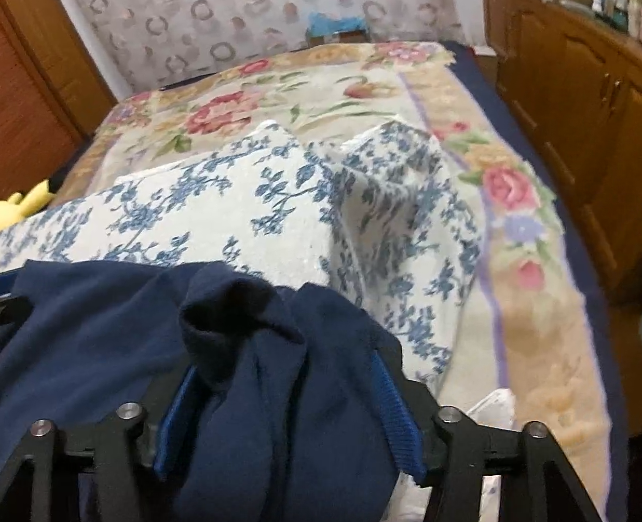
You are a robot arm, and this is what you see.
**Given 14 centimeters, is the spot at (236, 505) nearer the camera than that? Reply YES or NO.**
YES.

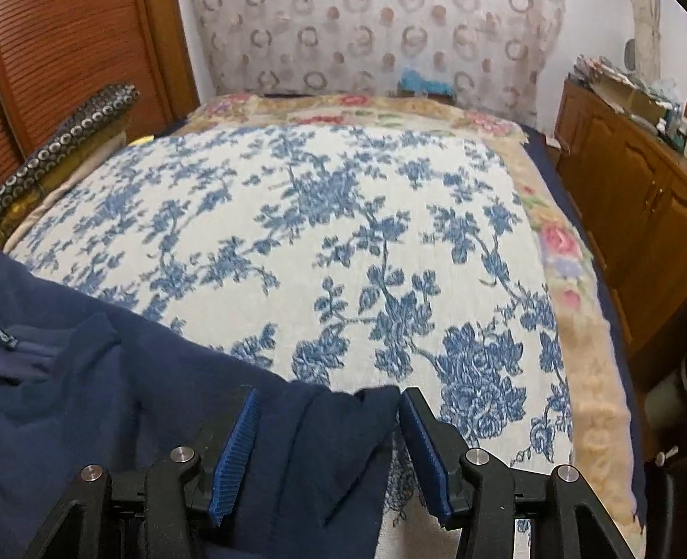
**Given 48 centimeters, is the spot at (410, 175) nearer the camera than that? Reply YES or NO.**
YES.

